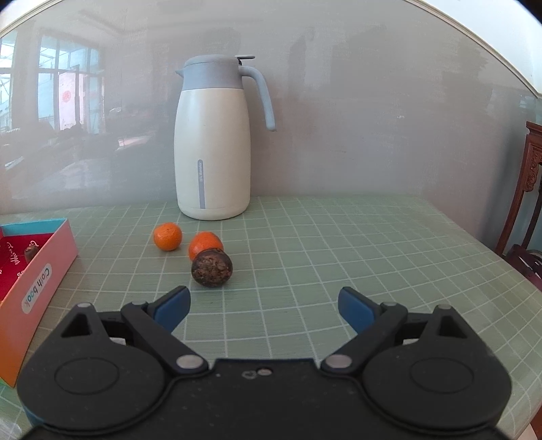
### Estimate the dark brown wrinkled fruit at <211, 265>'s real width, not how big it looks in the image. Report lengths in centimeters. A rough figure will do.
4 cm

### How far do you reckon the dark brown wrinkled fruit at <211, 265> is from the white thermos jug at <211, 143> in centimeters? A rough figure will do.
20 cm

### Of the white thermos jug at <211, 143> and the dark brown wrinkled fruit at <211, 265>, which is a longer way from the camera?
the white thermos jug

